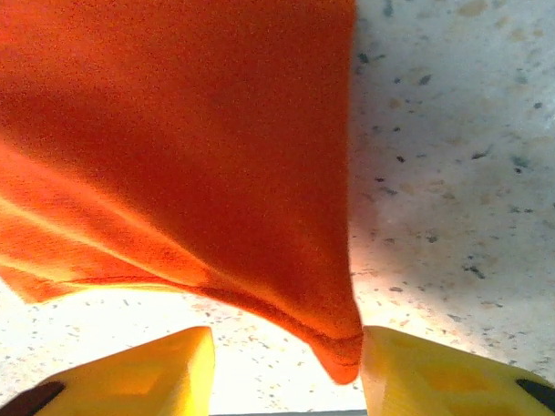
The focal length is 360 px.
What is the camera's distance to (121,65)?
8.4 cm

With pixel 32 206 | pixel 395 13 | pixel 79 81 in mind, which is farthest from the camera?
pixel 32 206

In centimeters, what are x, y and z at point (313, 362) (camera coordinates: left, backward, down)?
(-1.4, -13.2, 5.8)

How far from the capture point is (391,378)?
67mm

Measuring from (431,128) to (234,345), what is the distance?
109 millimetres

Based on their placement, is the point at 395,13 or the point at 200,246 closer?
the point at 395,13

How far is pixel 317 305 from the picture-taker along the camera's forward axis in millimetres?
99

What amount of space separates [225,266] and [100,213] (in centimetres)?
4.1

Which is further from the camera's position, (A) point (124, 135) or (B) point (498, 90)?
(A) point (124, 135)

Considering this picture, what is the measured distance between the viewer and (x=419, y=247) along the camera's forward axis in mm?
93

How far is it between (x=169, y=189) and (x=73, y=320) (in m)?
0.118

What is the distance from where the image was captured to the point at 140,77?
0.084 m

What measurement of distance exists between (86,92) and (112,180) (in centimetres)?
2.3

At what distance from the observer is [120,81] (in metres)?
0.086

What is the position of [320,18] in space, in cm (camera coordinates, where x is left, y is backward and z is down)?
(-0.8, -7.0, -3.7)

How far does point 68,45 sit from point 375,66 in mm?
72

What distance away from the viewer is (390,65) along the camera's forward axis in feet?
0.237

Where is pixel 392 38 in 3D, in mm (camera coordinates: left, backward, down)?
(-23, -70, -33)

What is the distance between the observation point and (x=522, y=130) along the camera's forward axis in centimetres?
7.1

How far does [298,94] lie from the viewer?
0.252ft

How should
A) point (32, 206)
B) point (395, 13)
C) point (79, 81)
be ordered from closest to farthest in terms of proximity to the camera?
point (395, 13), point (79, 81), point (32, 206)

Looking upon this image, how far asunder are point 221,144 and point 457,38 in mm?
54

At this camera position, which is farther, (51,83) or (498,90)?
(51,83)
